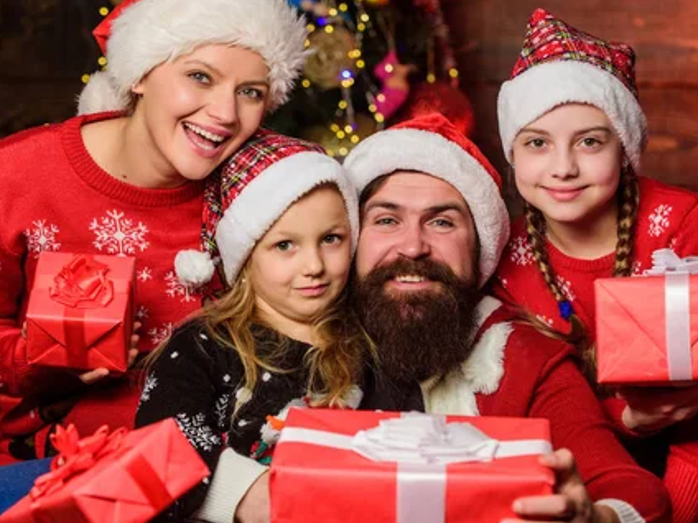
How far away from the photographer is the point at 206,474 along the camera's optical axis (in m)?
1.86

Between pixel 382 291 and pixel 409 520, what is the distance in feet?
2.55

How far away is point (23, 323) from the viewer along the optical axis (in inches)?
105

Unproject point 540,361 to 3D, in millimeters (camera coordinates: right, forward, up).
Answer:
(375, 2375, -195)

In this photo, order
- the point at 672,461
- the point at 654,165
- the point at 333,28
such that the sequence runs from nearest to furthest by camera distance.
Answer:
1. the point at 672,461
2. the point at 333,28
3. the point at 654,165

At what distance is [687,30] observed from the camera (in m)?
4.15

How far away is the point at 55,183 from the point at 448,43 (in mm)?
1786

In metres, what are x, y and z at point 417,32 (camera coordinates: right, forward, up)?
(0.21, 3.82, 0.72)

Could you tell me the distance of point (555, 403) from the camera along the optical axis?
233cm

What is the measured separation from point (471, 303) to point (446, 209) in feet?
0.66

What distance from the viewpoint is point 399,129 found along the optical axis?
8.59ft

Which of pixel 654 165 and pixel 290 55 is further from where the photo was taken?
pixel 654 165

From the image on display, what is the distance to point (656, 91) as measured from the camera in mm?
4167

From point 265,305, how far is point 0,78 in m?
2.27

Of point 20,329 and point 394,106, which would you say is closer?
point 20,329

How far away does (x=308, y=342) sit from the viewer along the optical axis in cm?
242

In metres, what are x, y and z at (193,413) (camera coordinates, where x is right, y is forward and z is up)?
(-0.28, 2.19, -0.27)

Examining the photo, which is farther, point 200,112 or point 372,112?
point 372,112

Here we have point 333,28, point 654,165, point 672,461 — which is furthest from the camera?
point 654,165

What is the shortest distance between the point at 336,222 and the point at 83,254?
0.50 meters

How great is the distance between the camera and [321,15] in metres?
3.52

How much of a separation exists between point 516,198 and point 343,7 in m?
0.95

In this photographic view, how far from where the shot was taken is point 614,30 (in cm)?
415
